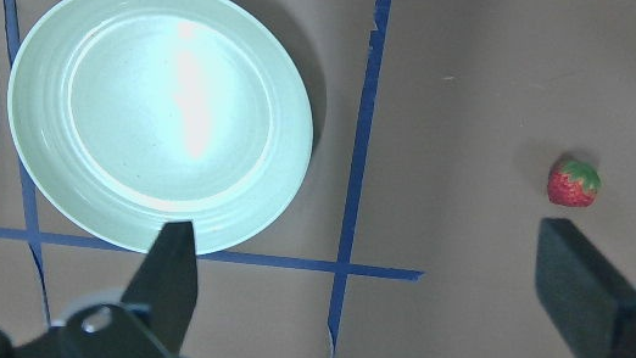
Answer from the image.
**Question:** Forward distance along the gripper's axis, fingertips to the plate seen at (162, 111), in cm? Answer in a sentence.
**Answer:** Only counting the approach direction, the plate seen at (162, 111) is forward of the fingertip plane by 22.4 centimeters.

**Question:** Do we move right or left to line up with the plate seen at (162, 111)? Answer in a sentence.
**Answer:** The plate seen at (162, 111) is positioned to the gripper's left.

